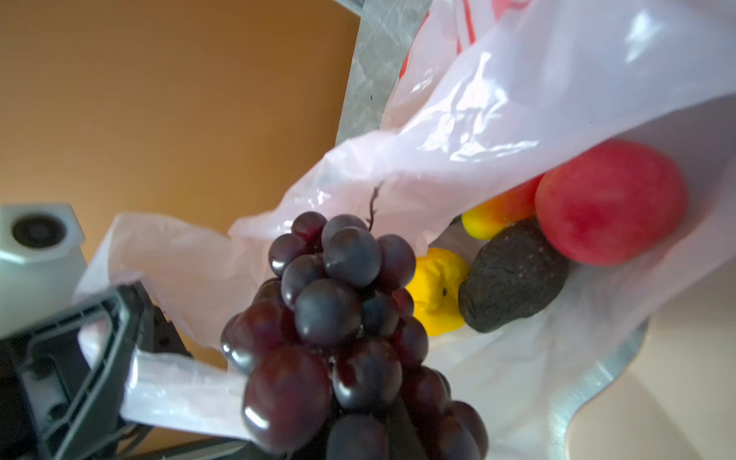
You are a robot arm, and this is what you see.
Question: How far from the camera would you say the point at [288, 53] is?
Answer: 54.3 cm.

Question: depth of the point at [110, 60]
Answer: 41.3 cm.

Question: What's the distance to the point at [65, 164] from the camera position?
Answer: 41.3 cm.

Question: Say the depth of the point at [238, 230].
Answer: 17.7 cm.

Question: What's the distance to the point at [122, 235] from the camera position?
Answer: 14.2 cm.

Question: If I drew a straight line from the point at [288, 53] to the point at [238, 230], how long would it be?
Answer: 50.8 cm.

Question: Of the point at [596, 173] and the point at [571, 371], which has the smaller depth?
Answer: The point at [596, 173].

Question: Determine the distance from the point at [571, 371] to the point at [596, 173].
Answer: 13.1 cm.

